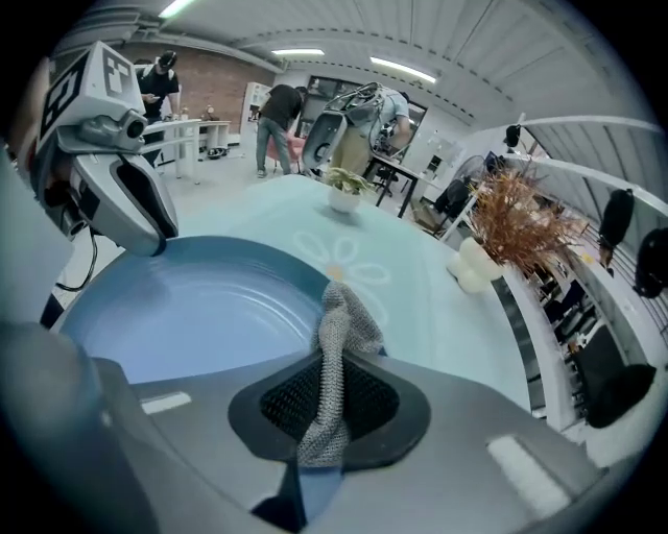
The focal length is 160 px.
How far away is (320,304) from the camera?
12.7 centimetres

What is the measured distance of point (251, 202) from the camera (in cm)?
23.3

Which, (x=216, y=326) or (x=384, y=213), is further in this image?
(x=384, y=213)

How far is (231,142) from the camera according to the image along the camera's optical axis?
297.5cm

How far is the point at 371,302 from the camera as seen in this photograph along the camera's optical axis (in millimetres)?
167

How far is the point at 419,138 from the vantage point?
117.63 inches

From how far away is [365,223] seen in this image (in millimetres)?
295

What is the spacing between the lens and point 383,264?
222 millimetres

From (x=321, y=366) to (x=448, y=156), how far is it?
16.727 ft

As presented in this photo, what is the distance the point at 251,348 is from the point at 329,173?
27.6 centimetres

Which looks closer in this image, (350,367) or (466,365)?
(350,367)

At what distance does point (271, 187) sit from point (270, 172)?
2.708 metres

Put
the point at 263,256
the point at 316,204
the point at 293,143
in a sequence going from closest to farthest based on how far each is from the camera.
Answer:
the point at 263,256, the point at 316,204, the point at 293,143

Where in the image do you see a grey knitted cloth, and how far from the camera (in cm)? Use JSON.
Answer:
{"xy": [338, 335], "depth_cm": 10.2}

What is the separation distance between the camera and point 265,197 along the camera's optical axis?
0.258m

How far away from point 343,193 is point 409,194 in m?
1.544

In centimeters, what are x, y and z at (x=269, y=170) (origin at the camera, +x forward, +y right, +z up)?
(241.0, -112.0, 175.5)

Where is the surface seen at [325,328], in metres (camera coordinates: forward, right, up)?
(0.107, -0.005, -0.042)

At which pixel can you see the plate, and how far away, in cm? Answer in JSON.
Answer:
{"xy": [188, 307], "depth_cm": 10.0}
